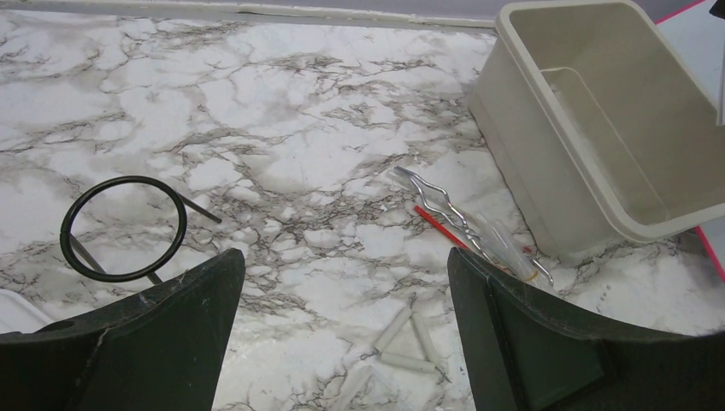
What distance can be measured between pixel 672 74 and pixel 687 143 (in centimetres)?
8.3

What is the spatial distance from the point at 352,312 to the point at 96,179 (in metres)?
0.313

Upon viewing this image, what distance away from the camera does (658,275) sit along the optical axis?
477mm

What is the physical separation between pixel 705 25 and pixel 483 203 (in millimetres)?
436

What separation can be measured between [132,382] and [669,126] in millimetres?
575

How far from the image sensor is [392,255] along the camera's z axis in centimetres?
42.3

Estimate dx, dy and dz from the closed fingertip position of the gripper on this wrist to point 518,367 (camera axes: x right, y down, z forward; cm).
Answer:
(4.3, 1.8, -6.3)

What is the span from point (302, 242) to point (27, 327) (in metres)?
0.252

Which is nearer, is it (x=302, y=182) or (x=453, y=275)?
(x=453, y=275)

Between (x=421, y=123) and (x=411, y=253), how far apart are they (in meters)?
0.187

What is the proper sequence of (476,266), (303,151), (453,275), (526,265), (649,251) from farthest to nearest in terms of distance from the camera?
(649,251) → (303,151) → (526,265) → (453,275) → (476,266)

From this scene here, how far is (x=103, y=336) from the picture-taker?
0.066m

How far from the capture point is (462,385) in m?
0.379

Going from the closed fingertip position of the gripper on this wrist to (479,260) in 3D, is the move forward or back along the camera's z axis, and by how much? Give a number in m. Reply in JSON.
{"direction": "back", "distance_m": 0.022}

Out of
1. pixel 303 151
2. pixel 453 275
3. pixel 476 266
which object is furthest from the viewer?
pixel 303 151

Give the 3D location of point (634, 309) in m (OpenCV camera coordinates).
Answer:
(0.330, 0.122, 0.450)

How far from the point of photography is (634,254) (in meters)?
0.482

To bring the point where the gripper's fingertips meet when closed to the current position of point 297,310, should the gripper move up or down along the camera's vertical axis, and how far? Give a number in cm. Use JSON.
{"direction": "down", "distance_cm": 8.4}

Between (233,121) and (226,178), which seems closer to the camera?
(226,178)

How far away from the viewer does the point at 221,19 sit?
1.724ft

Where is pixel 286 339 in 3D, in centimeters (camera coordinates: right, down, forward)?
(-7.9, 12.9, 36.8)

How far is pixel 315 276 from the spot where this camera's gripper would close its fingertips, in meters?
0.259

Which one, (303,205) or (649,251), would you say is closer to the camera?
(303,205)

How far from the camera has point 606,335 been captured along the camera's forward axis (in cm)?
6.3

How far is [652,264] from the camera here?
1.580 feet

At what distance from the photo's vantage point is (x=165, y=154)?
425mm

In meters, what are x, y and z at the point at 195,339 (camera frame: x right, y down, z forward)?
(-0.048, 0.036, 0.103)
